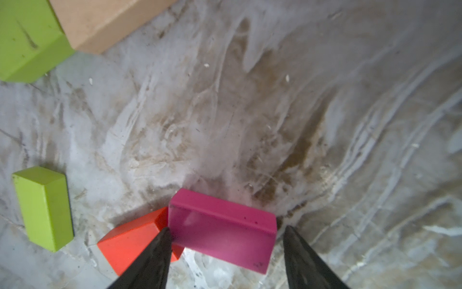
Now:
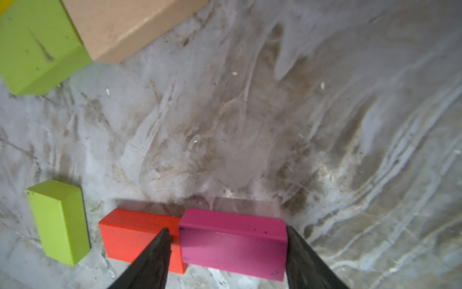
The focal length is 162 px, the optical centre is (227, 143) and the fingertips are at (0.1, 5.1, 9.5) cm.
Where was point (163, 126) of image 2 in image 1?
[141, 115]
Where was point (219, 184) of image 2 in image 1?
[193, 174]
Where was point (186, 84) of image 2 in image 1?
[162, 74]
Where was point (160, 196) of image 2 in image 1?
[139, 184]
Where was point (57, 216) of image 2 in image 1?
[40, 200]
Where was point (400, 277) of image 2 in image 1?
[367, 272]
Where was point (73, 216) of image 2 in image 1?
[56, 202]
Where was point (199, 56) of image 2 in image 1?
[174, 48]
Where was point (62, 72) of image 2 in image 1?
[47, 60]
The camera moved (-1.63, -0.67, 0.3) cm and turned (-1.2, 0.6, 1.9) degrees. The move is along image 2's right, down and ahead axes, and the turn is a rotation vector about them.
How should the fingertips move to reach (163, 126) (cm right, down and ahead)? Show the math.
In image 1: (141, 115)
Lens distortion: small
Without the rotation = (141, 115) rotated by (1.2, -0.6, -1.9) degrees = (138, 114)
Parallax in x = 138 - 163 = -25 px
Pixels from centre = 138 - 227 = -89 px
Depth = (focal length × move right - pixels from centre × move ahead) / parallax = (162 × (-1.63) - (-89) × 0.3) / (-25) = (-264.06 - (-26.7)) / (-25) = -237.36 / (-25) = 9.5 cm
Right of the camera = (x - centre x) × depth / focal length = (163 - 227) × 9.5 / 162 = -3.8 cm
Down from the camera = (y - centre y) × depth / focal length = (126 - 143) × 9.5 / 162 = -1.0 cm
Offset = (right, down, depth) - fingertips = (-3.8, -1.0, 9.5) - (0.1, 5.1, 9.5) = (-3.9, -6.1, 0.0) cm
Between the fingers? no
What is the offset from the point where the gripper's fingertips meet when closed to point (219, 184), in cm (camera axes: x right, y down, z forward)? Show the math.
In image 1: (193, 174)
Lens distortion: small
Without the rotation = (193, 174) rotated by (1.2, -0.6, -1.9) degrees = (192, 172)
Parallax in x = 192 - 219 = -27 px
Pixels from centre = 192 - 227 = -35 px
Depth = (focal length × move right - pixels from centre × move ahead) / parallax = (162 × (-1.63) - (-35) × 0.3) / (-27) = (-264.06 - (-10.5)) / (-27) = -253.56 / (-27) = 9.4 cm
Right of the camera ≈ -0.5 cm
Down from the camera ≈ 2.2 cm
Offset = (right, down, depth) - fingertips = (-0.5, 2.2, 9.4) - (0.1, 5.1, 9.5) = (-0.6, -2.9, -0.1) cm
Between the fingers? no
